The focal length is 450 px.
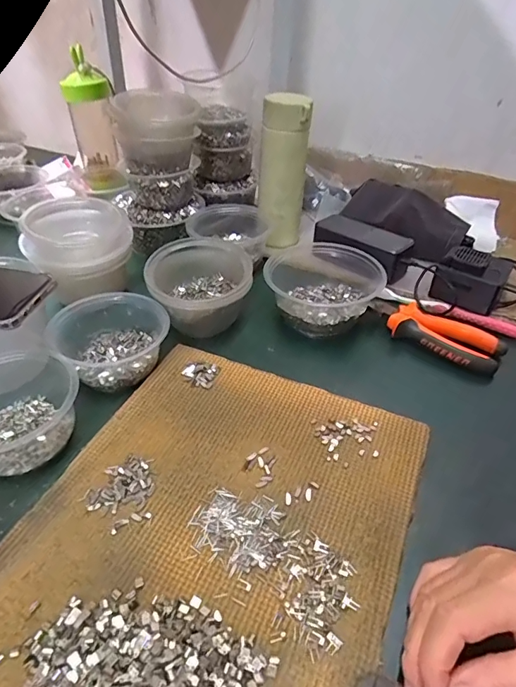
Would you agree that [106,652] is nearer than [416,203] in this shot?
Yes

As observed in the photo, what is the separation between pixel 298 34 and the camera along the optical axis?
0.615 metres

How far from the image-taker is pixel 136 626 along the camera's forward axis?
270mm

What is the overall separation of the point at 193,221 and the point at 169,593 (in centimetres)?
44.7

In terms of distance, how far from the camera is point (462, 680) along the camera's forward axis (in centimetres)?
22.7

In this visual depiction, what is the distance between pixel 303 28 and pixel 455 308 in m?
0.445

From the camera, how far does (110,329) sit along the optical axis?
1.604 feet

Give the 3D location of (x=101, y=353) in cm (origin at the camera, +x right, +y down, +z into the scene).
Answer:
(-16.8, 1.0, 47.8)

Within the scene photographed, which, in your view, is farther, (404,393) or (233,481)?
(404,393)

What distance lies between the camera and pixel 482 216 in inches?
25.96

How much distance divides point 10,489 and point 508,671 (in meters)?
0.359

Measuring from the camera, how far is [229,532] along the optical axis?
12.83 inches

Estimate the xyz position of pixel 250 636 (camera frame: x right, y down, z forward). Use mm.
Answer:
(-5, 182, 277)

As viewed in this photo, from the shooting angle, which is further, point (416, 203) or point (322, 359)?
point (416, 203)

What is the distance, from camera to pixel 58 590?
300 mm

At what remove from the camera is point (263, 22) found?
2.010ft

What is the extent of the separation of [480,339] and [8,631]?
495mm

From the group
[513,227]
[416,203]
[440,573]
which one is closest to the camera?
[440,573]

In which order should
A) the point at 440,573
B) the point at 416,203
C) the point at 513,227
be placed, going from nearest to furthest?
the point at 440,573 < the point at 416,203 < the point at 513,227

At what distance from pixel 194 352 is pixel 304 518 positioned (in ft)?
0.705

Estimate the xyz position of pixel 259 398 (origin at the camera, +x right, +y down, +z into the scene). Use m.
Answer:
(0.001, 0.053, 0.430)

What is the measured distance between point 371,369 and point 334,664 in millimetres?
319

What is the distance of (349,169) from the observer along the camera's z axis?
748mm
